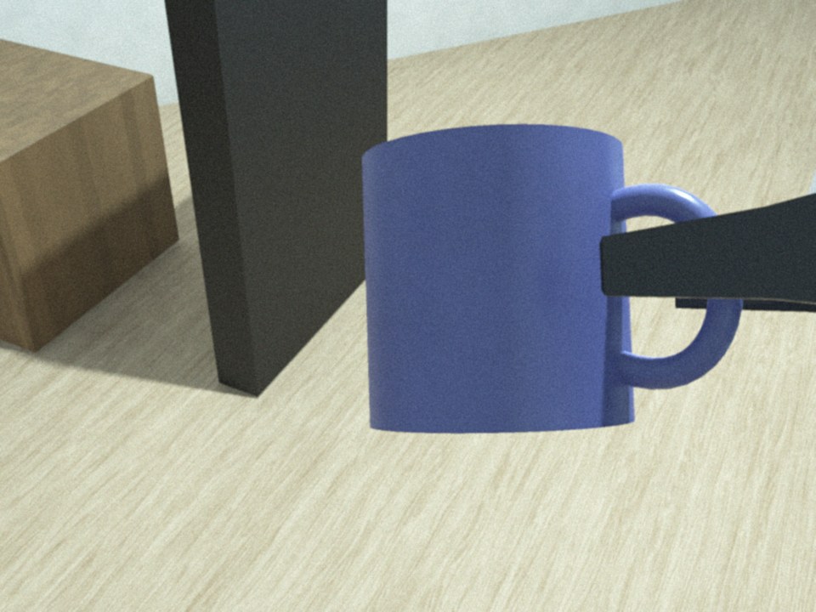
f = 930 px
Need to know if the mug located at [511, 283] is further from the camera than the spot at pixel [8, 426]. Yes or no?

No.

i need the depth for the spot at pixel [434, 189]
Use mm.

277mm.

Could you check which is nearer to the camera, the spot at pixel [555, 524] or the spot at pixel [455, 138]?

The spot at pixel [455, 138].

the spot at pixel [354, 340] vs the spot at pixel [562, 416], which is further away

The spot at pixel [354, 340].

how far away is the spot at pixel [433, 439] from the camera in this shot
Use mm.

1460mm.

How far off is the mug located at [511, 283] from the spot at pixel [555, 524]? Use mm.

1119mm.

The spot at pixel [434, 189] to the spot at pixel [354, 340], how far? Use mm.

1382mm.

